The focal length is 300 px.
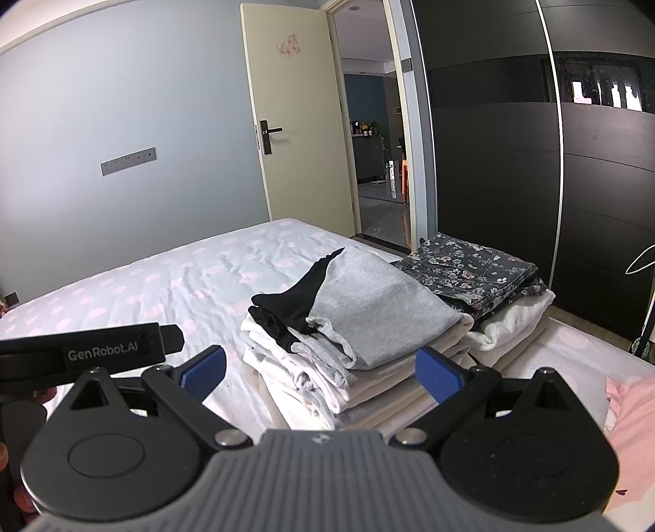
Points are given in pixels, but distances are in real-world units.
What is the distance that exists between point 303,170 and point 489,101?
4.929 feet

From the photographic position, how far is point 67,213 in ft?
5.230

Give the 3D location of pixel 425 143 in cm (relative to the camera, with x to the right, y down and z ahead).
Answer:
(66.7, -86.4, 180.7)

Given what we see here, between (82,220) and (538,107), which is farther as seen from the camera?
(82,220)

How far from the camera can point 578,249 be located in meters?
1.094

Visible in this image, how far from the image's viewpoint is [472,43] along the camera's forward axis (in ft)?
3.999

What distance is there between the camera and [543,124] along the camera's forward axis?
1.068m

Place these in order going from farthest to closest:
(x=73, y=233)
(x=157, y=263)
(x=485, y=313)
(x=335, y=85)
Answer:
1. (x=335, y=85)
2. (x=73, y=233)
3. (x=157, y=263)
4. (x=485, y=313)

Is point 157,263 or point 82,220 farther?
point 82,220

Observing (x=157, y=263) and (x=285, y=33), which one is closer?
(x=157, y=263)

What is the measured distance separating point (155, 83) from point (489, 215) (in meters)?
2.430

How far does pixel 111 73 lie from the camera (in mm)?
1461

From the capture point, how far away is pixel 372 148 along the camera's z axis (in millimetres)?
3975

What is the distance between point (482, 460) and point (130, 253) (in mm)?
2362

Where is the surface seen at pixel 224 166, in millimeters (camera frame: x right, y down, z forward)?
(-732, -804, 2107)

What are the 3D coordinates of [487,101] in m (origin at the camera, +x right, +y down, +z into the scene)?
(0.903, -0.956, 1.315)

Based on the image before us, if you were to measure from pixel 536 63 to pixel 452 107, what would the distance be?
650 mm

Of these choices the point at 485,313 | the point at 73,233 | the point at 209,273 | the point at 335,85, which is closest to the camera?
the point at 485,313

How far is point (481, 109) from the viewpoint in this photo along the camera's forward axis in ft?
4.504

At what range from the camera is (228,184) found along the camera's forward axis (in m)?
2.153

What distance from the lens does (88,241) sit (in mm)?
1728

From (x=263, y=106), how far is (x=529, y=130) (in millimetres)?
1811

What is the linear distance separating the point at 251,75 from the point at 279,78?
23.0cm
